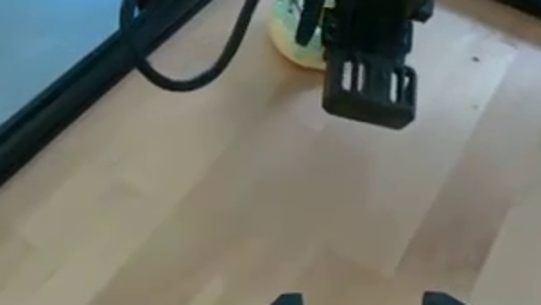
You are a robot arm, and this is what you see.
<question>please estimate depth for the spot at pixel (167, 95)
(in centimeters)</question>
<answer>44.5 cm</answer>
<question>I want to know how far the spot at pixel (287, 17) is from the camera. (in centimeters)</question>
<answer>46.2 cm</answer>
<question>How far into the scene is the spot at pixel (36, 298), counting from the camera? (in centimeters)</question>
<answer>33.4 cm</answer>
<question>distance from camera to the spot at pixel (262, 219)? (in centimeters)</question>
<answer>37.7 cm</answer>
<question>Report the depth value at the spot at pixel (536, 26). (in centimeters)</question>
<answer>52.9 cm</answer>
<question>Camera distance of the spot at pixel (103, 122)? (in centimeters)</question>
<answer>42.4 cm</answer>
